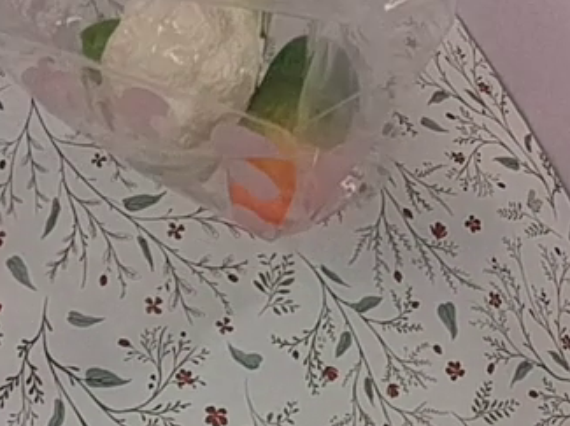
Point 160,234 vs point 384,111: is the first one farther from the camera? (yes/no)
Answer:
No
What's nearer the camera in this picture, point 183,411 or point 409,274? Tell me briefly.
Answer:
Closer: point 183,411
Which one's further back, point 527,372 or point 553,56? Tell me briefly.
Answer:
point 553,56
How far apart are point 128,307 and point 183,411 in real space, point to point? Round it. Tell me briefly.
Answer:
8 centimeters or so.
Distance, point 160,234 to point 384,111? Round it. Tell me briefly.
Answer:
25 centimeters or so.
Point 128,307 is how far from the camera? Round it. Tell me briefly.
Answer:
Estimated at 42 centimeters.
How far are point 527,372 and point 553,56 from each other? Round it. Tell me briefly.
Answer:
Just about 32 centimeters.
